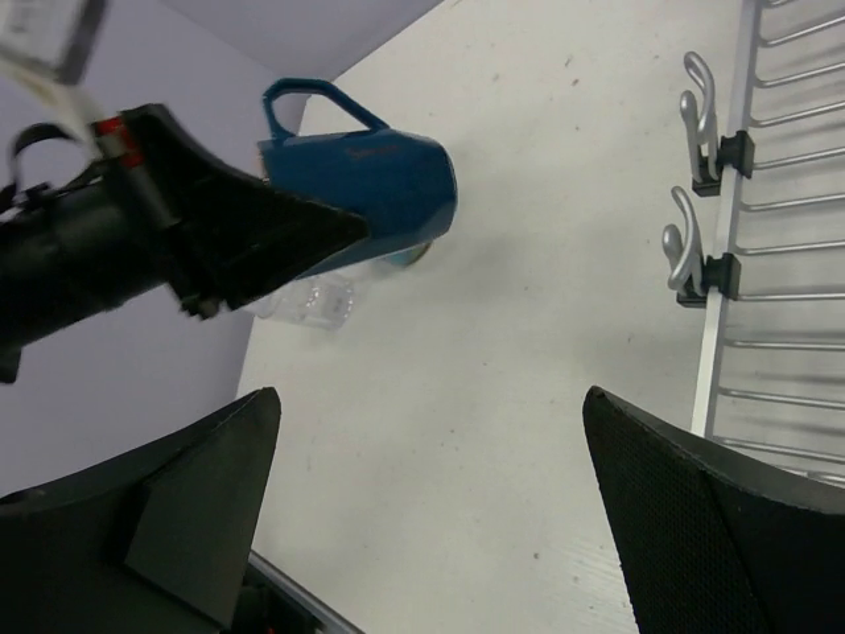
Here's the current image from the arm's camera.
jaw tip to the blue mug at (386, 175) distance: 17 cm
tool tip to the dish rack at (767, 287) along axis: 12 cm
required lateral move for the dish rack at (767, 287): right
